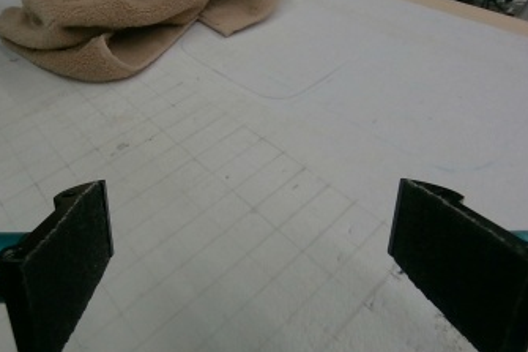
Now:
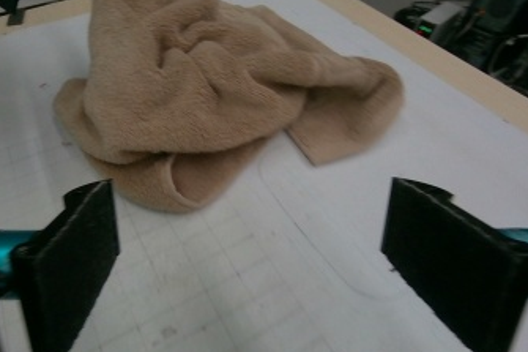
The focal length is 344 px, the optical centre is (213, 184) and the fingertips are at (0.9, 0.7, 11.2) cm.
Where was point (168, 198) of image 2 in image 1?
[107, 64]
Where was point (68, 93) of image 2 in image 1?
[7, 14]
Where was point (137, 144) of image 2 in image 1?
[72, 16]
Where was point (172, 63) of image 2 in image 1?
out of view
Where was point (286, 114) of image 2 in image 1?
out of view
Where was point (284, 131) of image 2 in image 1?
[197, 21]
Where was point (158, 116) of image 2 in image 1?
out of view
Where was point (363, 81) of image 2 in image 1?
out of view
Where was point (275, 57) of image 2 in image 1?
out of view
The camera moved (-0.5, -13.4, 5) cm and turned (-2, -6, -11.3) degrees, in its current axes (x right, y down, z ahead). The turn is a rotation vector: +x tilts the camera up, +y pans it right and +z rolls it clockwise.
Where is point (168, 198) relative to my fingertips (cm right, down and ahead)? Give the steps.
Match in image 1: (107, 64)
Lens distortion: small
Corrected for the turn = (107, 64) rotated by (2, 6, 11.3) degrees = (170, 38)
Parallax in y = 38 - 198 = -160 px
Pixels from centre = 38 - 184 = -146 px
Depth = (focal length * move down - pixels from centre * move ahead) / parallax = (344 * (-13.4) - (-146) * 5) / (-160) = (-4609.6 - (-730)) / (-160) = -3879.6 / (-160) = 24.2 cm
Right of the camera = (x - centre x) * depth / focal length = (168 - 213) * 24.2 / 344 = -3.2 cm
Down from the camera = (y - centre y) * depth / focal length = (198 - 184) * 24.2 / 344 = 1.0 cm
Offset = (right, down, depth) - fingertips = (-3.2, 1.0, 24.2) - (0.9, 0.7, 11.2) = (-4.1, 0.3, 13.0) cm
Is that point where the fingertips would close? no
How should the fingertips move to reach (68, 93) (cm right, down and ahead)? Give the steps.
Match in image 1: (7, 14)
Lens distortion: small
Corrected for the turn = (7, 14) rotated by (2, 6, 11.3) degrees = (86, -25)
Parallax in y = -25 - 93 = -118 px
Pixels from centre = -25 - 184 = -209 px
Depth = (focal length * move down - pixels from centre * move ahead) / parallax = (344 * (-13.4) - (-209) * 5) / (-118) = (-4609.6 - (-1045)) / (-118) = -3564.6 / (-118) = 30.2 cm
Right of the camera = (x - centre x) * depth / focal length = (68 - 213) * 30.2 / 344 = -12.7 cm
Down from the camera = (y - centre y) * depth / focal length = (93 - 184) * 30.2 / 344 = -8.0 cm
Offset = (right, down, depth) - fingertips = (-12.7, -8.0, 30.2) - (0.9, 0.7, 11.2) = (-13.6, -8.7, 19.0) cm
Is that point where the fingertips would close? no
